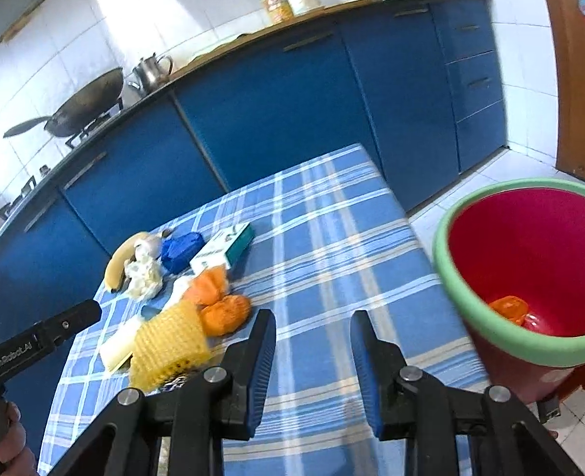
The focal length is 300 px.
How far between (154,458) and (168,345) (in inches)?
6.84

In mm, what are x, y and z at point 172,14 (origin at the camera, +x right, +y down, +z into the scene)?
(-493, -876, 849)

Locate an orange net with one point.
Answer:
(509, 306)

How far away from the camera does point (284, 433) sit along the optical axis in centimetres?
18.2

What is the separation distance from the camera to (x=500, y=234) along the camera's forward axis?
0.331 metres

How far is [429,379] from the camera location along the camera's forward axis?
7.1 cm

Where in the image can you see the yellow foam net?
[171, 338]

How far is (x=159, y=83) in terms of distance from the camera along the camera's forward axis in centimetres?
88.8

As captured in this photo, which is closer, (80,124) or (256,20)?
(80,124)

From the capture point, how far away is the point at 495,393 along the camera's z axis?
0.060 m

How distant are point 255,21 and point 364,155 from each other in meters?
0.975

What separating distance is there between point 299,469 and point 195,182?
2.279ft

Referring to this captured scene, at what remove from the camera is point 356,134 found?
2.735ft

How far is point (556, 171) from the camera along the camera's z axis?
890 millimetres

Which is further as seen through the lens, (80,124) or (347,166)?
(80,124)

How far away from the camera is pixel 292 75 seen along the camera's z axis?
68.3 cm

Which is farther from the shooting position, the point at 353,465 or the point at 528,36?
the point at 528,36

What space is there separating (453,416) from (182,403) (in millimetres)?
72

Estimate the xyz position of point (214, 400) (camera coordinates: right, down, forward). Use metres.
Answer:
(-0.022, 0.044, 0.070)
